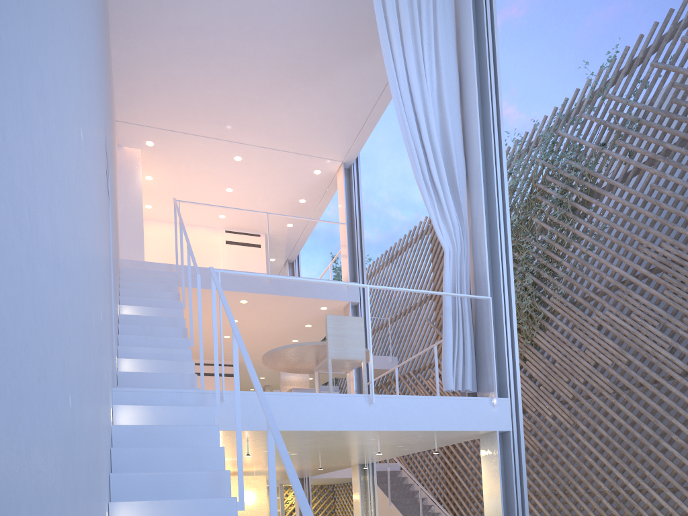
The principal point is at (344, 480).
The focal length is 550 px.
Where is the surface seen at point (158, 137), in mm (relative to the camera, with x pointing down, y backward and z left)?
(-2580, -4159, 1398)

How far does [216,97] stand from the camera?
378 cm

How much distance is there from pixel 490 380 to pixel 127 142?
3468mm

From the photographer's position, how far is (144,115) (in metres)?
3.92

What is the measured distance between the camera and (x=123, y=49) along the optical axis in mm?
3363

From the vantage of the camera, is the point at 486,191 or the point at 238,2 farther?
the point at 238,2

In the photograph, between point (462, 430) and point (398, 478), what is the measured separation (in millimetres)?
3934

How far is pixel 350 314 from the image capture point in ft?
14.8

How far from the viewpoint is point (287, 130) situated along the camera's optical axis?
4158 millimetres

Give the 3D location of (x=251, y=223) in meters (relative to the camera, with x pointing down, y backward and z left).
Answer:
(-2.54, -5.47, 0.91)

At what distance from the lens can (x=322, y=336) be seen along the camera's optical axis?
539 centimetres

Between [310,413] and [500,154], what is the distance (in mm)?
1742

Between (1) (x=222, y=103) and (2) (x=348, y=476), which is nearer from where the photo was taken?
(1) (x=222, y=103)

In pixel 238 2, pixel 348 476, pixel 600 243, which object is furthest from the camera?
pixel 348 476

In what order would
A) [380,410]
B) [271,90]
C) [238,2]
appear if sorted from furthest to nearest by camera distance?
[271,90], [238,2], [380,410]

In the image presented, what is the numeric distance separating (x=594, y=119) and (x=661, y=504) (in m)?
2.97

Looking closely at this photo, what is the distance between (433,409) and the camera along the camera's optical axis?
2.60 m

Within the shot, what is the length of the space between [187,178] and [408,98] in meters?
2.61

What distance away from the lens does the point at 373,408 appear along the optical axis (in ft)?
8.18

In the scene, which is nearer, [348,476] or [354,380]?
[354,380]

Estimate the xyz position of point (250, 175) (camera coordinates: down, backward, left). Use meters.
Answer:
(-2.59, -4.69, 0.80)

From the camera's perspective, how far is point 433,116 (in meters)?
2.82

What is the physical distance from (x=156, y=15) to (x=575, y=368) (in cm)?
365
